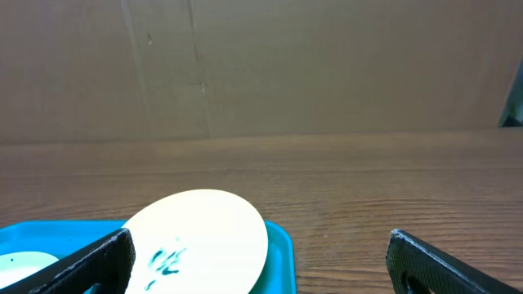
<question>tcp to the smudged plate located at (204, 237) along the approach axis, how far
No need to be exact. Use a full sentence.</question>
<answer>In the pointing direction, the distance still to close between the jaws and the smudged plate located at (204, 237) is 18 cm.</answer>
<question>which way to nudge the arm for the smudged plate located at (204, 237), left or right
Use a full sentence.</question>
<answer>Horizontally, the smudged plate located at (204, 237) is offset from the gripper to the left.</answer>
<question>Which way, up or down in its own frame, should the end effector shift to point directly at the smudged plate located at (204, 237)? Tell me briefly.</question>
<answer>Move down.</answer>
